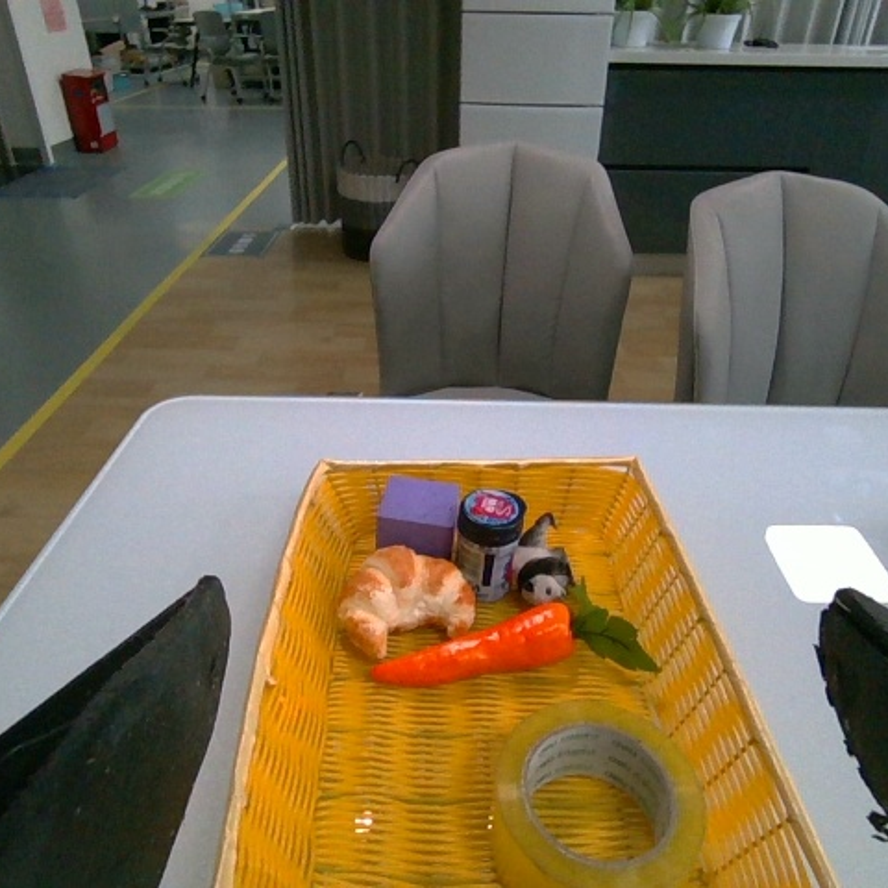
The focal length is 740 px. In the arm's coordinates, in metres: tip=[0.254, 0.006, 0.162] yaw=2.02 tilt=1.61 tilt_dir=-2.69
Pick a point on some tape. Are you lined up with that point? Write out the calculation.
Tape: pixel (596, 796)
Where the gripper would land if lowered vertically: below the image
Gap right in the image ≈ 0.090 m
Gap up in the image ≈ 0.215 m
Image right, in the arm's axes = (cos(yaw), sin(yaw)) = (cos(2.02), sin(2.02)) = (-0.434, 0.901)
Image up, in the arm's axes = (-sin(yaw), cos(yaw)) = (-0.901, -0.434)
Move = gap right × image right + gap up × image up = 0.090 × (-0.434, 0.901) + 0.215 × (-0.901, -0.434) = (-0.233, -0.012) m
Target = tip + move = (0.254, 0.006) + (-0.233, -0.012) = (0.021, -0.006) m
Distance to move = √((-0.233)² + (-0.012)²) = 0.233 m
Lined up (within 0.02 m)? 0.233 ≥ 0.02, so no
